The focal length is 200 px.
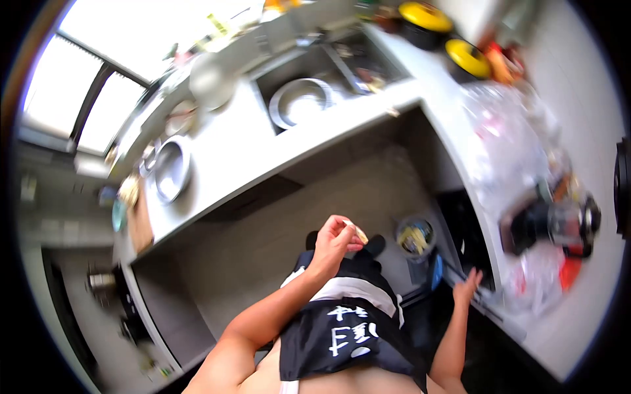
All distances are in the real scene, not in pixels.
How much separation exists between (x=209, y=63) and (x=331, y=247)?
38.13 inches

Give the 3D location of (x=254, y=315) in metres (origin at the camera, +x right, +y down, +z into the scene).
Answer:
(-0.127, 0.236, 0.306)

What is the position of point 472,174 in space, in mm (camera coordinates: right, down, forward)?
(544, -51, 586)

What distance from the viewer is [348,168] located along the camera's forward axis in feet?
4.28

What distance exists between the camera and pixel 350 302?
15.69 inches

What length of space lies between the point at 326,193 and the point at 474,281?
106.8 centimetres

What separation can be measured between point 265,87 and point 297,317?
3.127ft

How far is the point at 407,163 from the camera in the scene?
46.58 inches

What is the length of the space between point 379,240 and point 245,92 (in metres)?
1.16

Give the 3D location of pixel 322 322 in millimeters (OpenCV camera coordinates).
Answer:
(1, 236, 302)

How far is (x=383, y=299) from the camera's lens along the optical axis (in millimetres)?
433

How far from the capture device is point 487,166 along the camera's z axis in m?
0.54

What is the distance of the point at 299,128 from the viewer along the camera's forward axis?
0.77 meters

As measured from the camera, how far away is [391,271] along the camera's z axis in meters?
1.22

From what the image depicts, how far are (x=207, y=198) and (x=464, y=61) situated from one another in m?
1.17

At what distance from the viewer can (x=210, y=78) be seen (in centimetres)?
76.2

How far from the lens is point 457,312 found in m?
0.40
